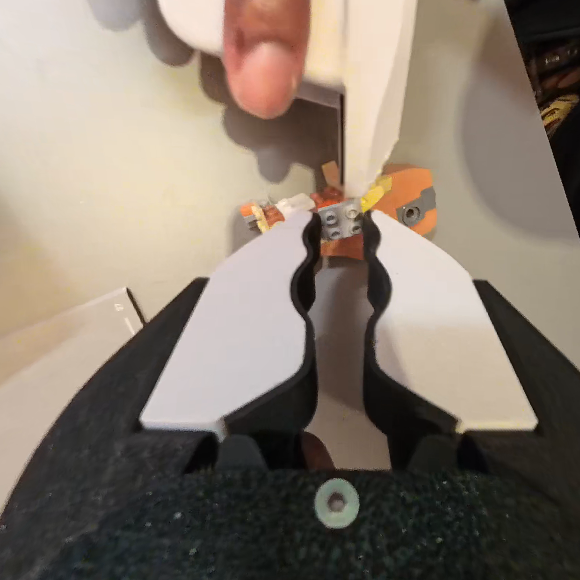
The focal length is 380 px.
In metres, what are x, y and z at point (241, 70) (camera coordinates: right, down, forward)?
(-0.011, -0.051, 0.084)

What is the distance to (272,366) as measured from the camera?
0.07 m

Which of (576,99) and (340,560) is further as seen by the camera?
(576,99)

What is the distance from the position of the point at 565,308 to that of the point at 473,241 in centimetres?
9.4

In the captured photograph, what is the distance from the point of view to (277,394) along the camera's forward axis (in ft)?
0.23

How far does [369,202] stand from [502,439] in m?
0.13

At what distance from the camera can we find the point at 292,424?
0.254 feet

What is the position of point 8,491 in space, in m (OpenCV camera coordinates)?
(-0.126, 0.089, 0.205)

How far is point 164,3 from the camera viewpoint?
86mm

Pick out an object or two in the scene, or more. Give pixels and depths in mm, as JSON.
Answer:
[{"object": "white table", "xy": [63, 99], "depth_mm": 173}, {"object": "orange-brown lego model", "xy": [403, 201], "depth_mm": 186}]

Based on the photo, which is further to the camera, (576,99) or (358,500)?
(576,99)

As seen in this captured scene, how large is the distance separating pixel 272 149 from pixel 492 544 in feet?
0.60

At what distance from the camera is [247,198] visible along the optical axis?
195 mm

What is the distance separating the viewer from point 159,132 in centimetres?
18.2

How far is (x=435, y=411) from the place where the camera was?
0.06m

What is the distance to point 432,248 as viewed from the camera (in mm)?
100

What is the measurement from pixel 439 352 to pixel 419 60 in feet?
0.63
